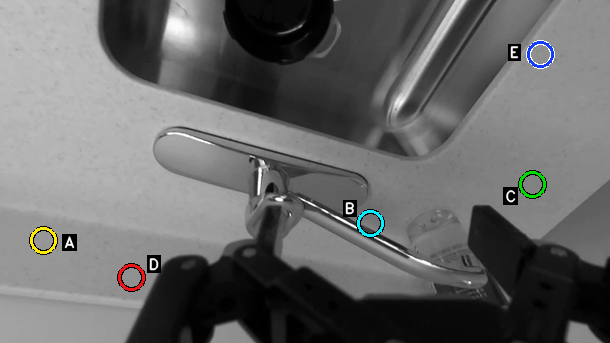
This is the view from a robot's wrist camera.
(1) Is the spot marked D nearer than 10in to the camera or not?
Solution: Nope
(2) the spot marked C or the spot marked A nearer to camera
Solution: The spot marked A
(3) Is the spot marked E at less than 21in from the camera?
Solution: Yep
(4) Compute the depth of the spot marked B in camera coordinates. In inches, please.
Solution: About 19.3in
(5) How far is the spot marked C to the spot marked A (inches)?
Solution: About 23.9in
